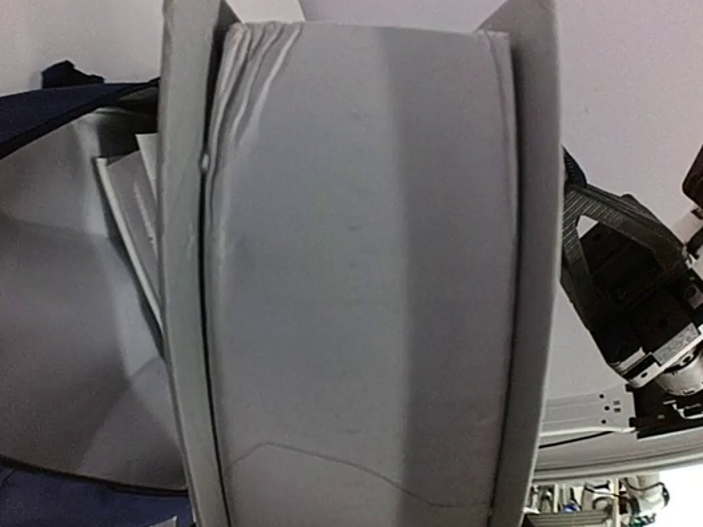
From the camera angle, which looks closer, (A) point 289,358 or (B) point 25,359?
(A) point 289,358

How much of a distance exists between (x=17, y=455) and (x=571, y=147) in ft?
2.441

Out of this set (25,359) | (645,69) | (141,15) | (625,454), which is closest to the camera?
(25,359)

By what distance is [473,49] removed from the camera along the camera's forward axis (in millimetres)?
63

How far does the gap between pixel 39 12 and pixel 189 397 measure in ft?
1.515

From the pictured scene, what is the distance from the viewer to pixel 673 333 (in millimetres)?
187

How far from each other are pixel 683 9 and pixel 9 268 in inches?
33.44

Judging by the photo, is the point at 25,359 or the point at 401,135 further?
the point at 25,359

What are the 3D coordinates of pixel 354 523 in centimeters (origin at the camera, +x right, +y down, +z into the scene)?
(0.0, 4.6, 7.2)

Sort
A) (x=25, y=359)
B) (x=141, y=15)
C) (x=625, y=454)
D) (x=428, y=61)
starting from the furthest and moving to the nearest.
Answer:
1. (x=625, y=454)
2. (x=141, y=15)
3. (x=25, y=359)
4. (x=428, y=61)

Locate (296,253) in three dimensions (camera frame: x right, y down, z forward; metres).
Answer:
(-0.008, -0.001, 0.066)

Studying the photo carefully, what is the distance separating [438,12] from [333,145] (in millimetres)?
711

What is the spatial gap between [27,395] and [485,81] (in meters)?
0.358

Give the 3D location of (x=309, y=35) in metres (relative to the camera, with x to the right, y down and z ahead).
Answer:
(-0.007, -0.035, 0.063)

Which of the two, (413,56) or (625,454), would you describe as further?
(625,454)

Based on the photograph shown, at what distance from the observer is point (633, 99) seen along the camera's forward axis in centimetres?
54.1

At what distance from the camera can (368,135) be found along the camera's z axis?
0.211 ft

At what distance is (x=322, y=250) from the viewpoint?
66 mm

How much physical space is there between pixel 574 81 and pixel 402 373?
665mm

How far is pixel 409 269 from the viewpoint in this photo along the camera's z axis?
0.220 feet

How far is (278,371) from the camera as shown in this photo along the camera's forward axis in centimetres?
6.8

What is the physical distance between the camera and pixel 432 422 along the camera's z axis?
7.0 cm

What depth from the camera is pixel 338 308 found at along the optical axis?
0.068m
